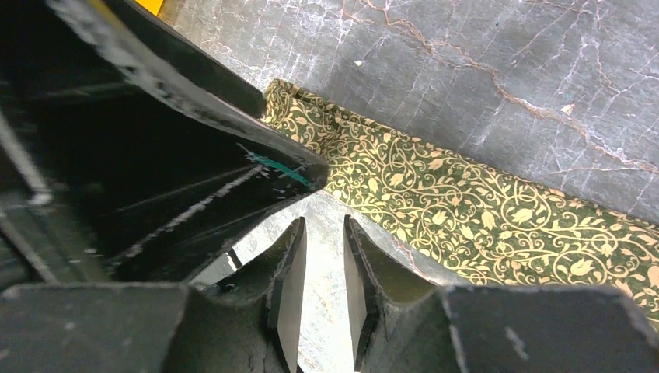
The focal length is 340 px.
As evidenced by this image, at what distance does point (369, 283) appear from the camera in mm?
79

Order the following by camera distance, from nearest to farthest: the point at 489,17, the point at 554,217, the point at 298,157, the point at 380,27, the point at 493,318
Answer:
the point at 493,318 → the point at 298,157 → the point at 554,217 → the point at 489,17 → the point at 380,27

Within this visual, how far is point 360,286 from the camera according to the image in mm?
89

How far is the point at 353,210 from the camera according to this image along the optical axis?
7.81 inches

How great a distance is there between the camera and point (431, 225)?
0.553ft

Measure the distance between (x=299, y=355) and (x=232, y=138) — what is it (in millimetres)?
183

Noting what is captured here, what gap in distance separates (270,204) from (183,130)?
46 mm

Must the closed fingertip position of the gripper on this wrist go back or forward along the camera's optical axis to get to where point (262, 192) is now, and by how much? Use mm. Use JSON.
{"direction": "back", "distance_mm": 35}

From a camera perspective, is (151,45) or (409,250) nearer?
(151,45)

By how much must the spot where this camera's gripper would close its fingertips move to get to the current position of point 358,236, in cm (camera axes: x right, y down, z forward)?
(1.2, 0.0, -3.3)

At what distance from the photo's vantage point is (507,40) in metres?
0.15

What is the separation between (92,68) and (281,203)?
7.4 cm

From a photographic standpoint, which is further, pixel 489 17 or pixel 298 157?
pixel 489 17

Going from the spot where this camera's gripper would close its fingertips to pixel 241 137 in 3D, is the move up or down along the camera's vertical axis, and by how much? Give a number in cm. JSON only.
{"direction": "up", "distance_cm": 3.1}

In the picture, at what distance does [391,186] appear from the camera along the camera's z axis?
0.570ft

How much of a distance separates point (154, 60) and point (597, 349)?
7.8 cm

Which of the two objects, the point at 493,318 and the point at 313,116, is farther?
the point at 313,116

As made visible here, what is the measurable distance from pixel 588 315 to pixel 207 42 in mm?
289

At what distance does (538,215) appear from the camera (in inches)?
5.48

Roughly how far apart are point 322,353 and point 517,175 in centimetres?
15.7

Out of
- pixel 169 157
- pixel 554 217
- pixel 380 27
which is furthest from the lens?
pixel 380 27

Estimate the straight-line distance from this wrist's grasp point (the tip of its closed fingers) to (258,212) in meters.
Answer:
0.04

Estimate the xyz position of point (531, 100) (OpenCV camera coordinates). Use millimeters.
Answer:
(91, -39, 149)

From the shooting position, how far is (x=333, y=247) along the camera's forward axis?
207mm

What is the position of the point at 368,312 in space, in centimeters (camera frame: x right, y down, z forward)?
(0.9, 2.7, 7.3)

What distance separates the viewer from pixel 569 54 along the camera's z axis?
0.14 meters

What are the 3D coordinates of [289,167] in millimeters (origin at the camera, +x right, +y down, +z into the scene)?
(-13, -7, 114)
